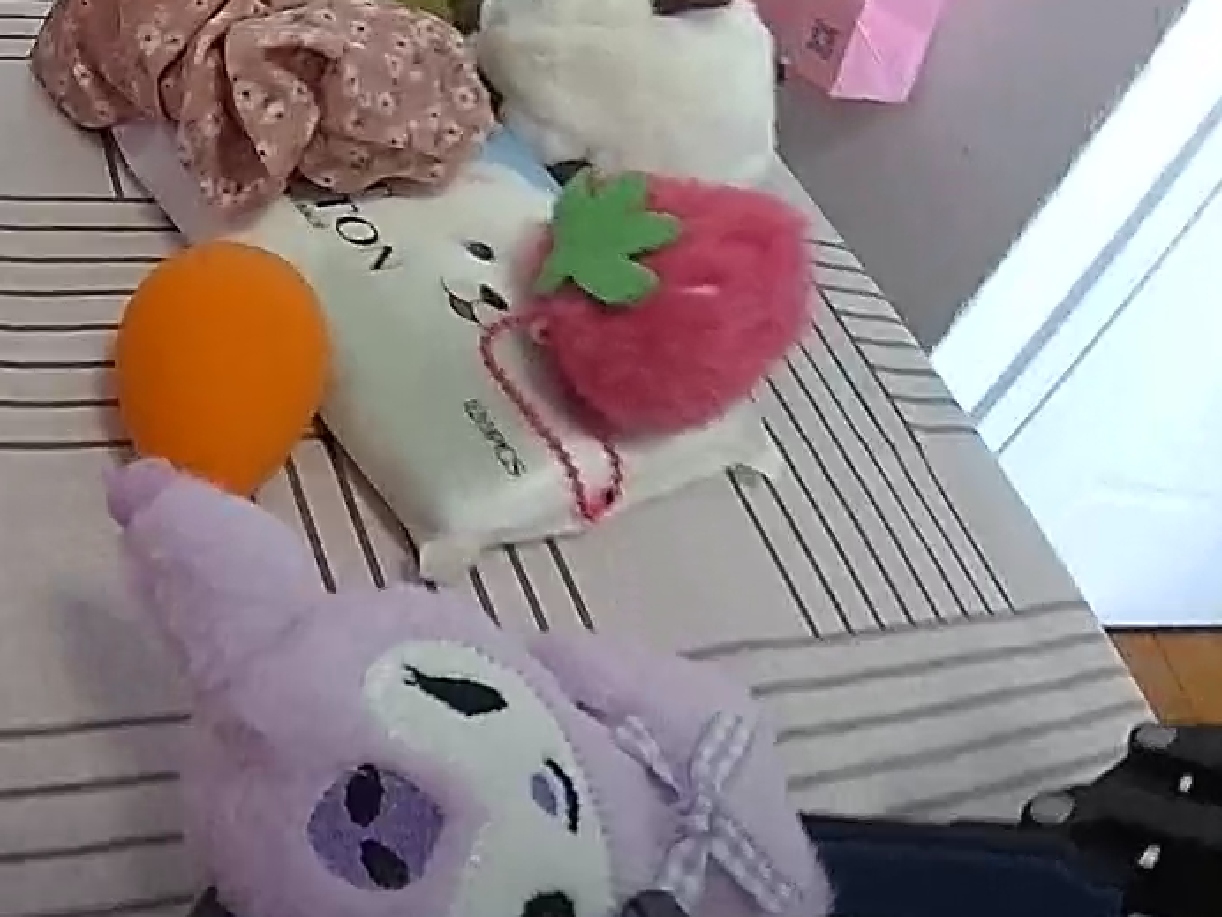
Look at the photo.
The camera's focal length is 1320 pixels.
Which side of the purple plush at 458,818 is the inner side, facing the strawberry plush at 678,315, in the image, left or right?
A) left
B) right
B
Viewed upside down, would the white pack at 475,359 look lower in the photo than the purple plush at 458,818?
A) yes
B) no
A
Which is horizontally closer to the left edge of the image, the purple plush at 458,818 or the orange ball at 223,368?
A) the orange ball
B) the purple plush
A
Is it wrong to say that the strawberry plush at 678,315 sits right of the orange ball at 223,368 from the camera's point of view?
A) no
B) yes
A
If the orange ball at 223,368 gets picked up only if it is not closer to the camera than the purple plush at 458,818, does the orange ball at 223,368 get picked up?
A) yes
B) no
A
